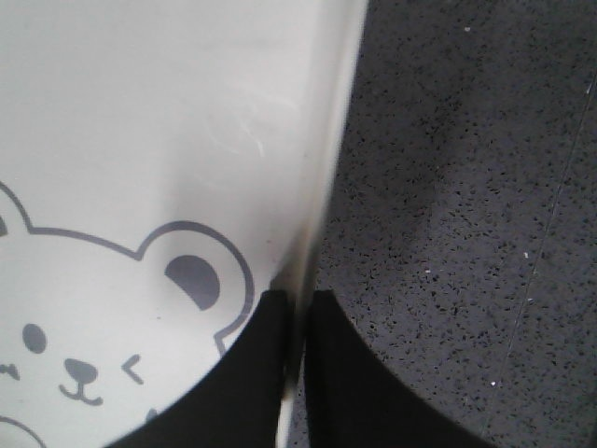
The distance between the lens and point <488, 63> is 26.1 centimeters.
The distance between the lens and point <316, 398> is 8.9 centimeters.
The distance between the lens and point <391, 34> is 27.0 centimeters.
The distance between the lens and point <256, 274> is 14.9 centimeters.
